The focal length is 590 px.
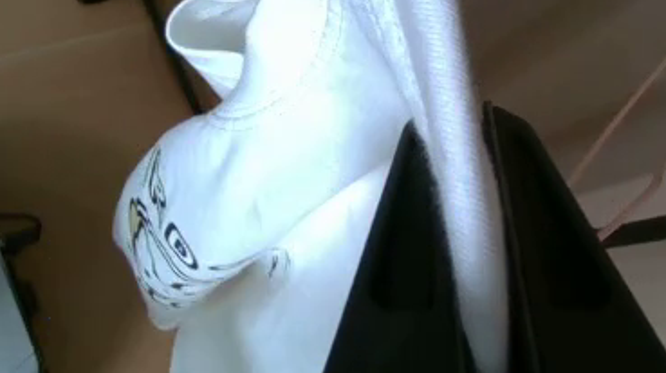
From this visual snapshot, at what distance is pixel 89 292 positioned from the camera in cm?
113.8

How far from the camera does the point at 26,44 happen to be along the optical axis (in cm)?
118.4

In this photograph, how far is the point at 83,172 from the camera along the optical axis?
3.848 ft

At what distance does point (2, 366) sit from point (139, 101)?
21.93 inches

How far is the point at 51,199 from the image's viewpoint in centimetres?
114.9

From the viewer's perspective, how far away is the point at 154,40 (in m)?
1.263

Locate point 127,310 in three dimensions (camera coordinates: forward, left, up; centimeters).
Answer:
(115.0, 37.1, -22.8)

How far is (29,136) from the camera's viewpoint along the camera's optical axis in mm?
1158

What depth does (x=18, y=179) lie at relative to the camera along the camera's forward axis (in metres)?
1.141

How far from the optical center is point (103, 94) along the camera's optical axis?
121.0cm

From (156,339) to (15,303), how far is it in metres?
0.329

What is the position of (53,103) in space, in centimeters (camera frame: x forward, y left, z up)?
(118.0, 52.2, 15.9)

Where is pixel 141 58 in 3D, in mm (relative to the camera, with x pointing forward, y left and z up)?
(1244, 385, 263)

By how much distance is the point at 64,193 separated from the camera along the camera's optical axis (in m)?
1.157
